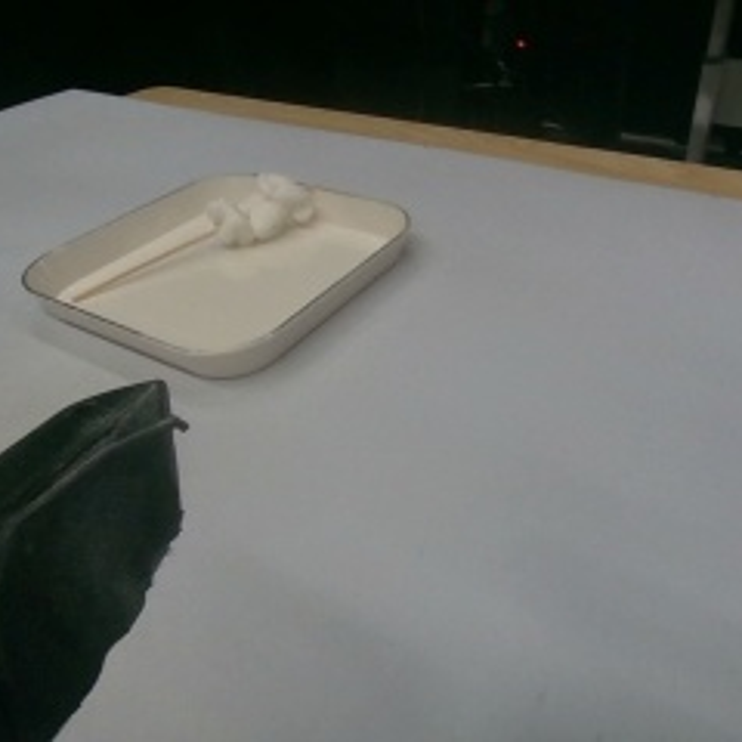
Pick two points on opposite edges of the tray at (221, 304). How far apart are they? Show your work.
Real size ~ 15.5 cm
Edges: (102, 336), (373, 201)
Size in the image = sqrt((373 - 102)**2 + (336 - 201)**2) = 303 px
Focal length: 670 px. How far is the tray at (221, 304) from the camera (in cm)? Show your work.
Distance from the camera = focal length * real size / size in the image = 670 * 15.5 / 303 = 34.3 cm
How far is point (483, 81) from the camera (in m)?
1.801
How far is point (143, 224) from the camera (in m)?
0.372
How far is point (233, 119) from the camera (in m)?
0.554
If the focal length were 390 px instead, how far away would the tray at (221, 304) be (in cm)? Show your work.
Distance from the camera = focal length * real size / size in the image = 390 * 15.5 / 303 = 20.0 cm
